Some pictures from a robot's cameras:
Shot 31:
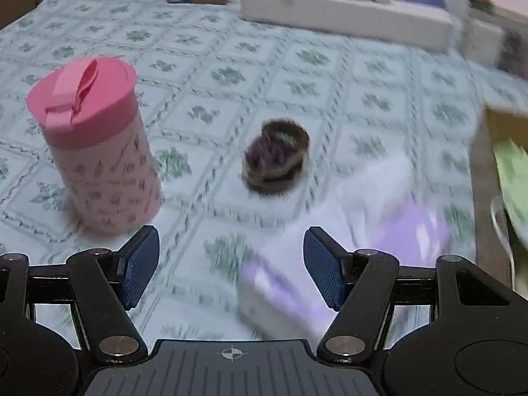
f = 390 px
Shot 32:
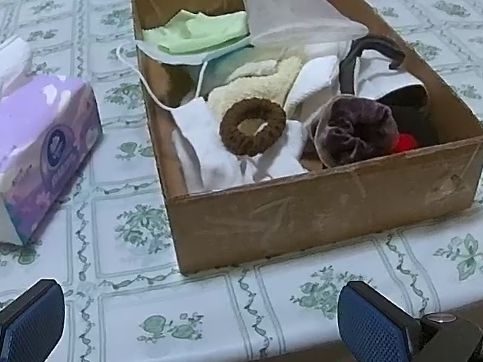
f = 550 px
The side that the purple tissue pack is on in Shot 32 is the left.
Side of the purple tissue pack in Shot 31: right.
